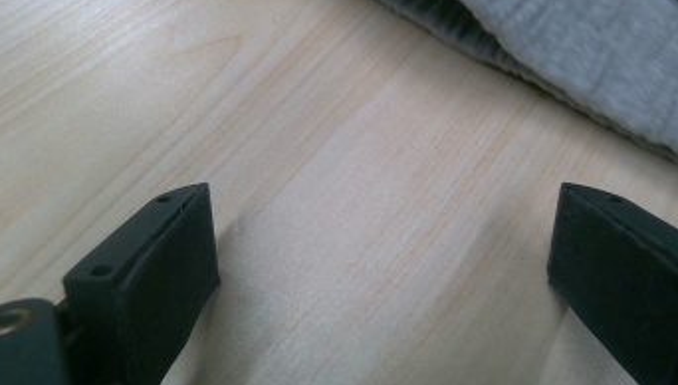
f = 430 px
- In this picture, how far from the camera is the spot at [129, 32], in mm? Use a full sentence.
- The spot at [129, 32] has a depth from the camera of 141 millimetres.
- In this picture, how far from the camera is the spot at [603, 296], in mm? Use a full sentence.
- The spot at [603, 296] has a depth from the camera of 76 millimetres.
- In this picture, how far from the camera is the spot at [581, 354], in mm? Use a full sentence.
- The spot at [581, 354] has a depth from the camera of 96 millimetres.
